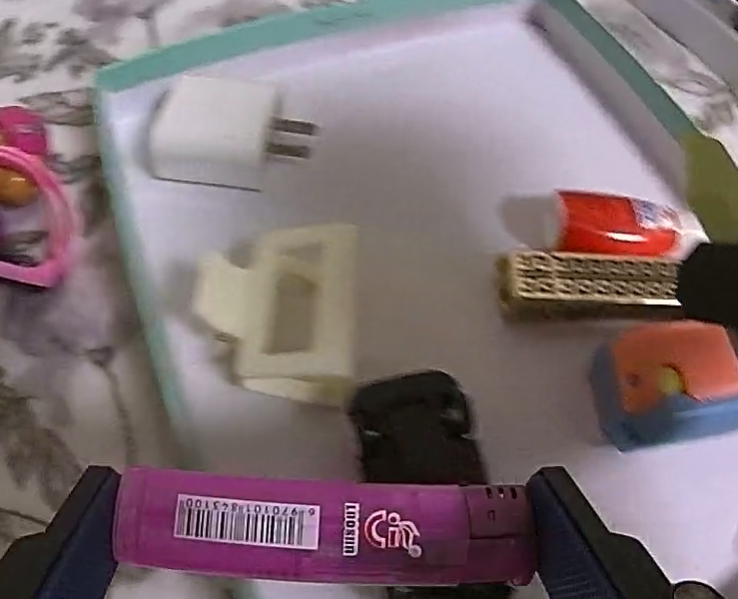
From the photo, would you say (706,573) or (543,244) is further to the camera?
(543,244)

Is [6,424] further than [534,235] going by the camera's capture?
No

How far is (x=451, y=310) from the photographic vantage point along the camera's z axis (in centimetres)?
21.3

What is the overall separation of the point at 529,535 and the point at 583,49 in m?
0.254

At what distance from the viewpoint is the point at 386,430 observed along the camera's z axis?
0.164 meters

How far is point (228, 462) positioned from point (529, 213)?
0.483 feet

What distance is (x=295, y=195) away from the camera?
0.761 ft

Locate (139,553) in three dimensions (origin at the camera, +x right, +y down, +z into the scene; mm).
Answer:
(-41, 47, 100)

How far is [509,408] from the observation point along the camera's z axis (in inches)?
7.76

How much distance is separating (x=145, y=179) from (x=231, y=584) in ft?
0.515

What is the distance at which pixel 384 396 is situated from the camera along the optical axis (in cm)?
16.9

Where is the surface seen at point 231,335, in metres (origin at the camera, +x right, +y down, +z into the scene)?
(-0.041, 0.011, 0.179)

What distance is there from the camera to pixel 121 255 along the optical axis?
218mm

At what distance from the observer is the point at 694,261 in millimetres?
129

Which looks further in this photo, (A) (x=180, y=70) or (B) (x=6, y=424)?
(A) (x=180, y=70)

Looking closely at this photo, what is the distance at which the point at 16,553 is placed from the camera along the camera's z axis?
0.255ft

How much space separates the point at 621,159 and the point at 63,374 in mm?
247

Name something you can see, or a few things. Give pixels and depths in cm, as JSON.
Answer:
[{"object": "teal-rimmed tray", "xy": [120, 186], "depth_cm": 19.9}, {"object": "purple lighter", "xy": [318, 526], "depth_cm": 10.4}, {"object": "black toy car", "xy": [412, 415], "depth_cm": 16.7}]
